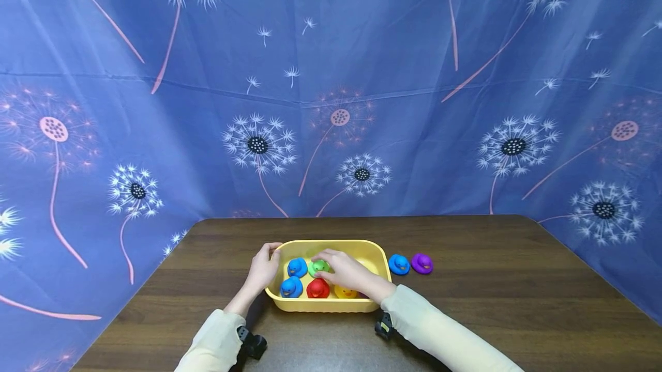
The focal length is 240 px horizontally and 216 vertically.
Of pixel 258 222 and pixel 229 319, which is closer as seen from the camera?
pixel 229 319

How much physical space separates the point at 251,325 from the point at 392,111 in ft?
1.853

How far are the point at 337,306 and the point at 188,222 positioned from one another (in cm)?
52.5

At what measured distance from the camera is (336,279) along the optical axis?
0.455 meters

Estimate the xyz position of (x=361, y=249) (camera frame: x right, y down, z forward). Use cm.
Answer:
(8.7, 16.6, 56.7)

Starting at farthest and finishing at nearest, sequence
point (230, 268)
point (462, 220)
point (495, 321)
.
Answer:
1. point (462, 220)
2. point (230, 268)
3. point (495, 321)

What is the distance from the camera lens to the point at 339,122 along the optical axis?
1.764 ft

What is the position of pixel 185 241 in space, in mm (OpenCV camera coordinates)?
(-394, 173, 680)

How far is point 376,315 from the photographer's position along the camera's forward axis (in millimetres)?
453

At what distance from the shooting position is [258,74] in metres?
0.486

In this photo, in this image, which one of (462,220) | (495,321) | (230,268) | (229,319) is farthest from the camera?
(462,220)

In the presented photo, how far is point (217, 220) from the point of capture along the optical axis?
764 mm

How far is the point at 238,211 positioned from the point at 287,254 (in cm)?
27.5

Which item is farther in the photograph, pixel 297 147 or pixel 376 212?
pixel 376 212

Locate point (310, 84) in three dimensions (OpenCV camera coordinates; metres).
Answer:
(-0.029, -0.228, 0.486)

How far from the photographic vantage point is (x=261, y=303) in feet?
1.633

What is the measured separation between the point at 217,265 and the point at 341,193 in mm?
377

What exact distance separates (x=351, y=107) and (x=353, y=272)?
1.225 feet

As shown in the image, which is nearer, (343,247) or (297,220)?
(343,247)

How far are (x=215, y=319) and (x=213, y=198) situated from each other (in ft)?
1.376

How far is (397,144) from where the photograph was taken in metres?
0.578

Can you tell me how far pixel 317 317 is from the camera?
0.460 meters

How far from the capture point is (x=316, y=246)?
585mm
